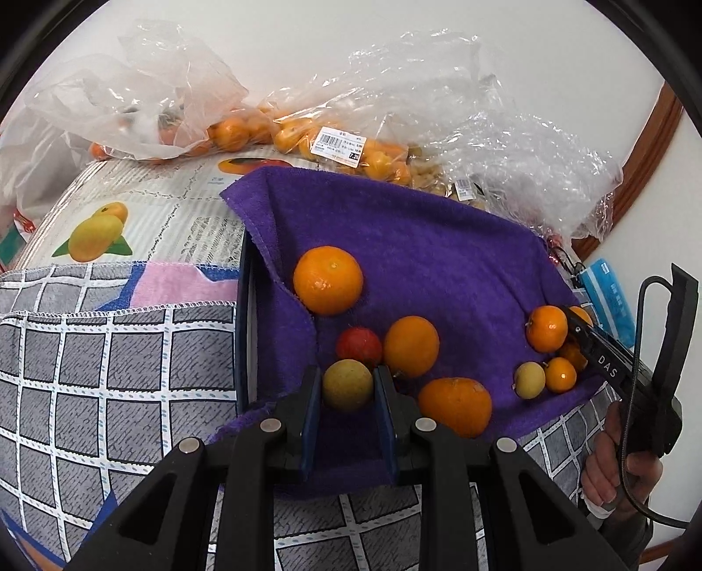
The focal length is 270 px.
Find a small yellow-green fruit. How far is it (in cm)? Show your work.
Location: (348, 384)
Edges: (347, 359), (347, 412)
Size in the image = 412 - 359 = 53 px
True size: about 2.3 cm
Depth = focal length * true size / size in the image = 270 * 2.3 / 53 = 11.7 cm
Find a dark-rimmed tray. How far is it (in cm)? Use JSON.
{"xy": [246, 316], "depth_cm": 11.9}
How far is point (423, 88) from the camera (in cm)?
23.4
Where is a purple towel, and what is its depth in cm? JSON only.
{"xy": [417, 246], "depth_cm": 22.7}
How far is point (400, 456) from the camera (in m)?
0.069
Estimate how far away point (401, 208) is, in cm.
22.6
